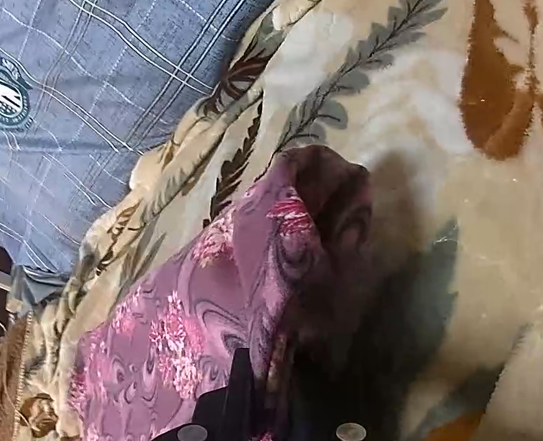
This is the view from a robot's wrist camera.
Can you tell if the spot at (238,0) is closer to the camera than the spot at (489,121)? Reply YES or NO.
NO.
Which is further off, the spot at (203,80) or the spot at (22,415)?
spot at (22,415)
closer one? the spot at (451,131) / the spot at (335,82)
spot at (451,131)
please estimate depth for the spot at (425,333)
Measure in cm. Roughly is fine. Digits only.
12
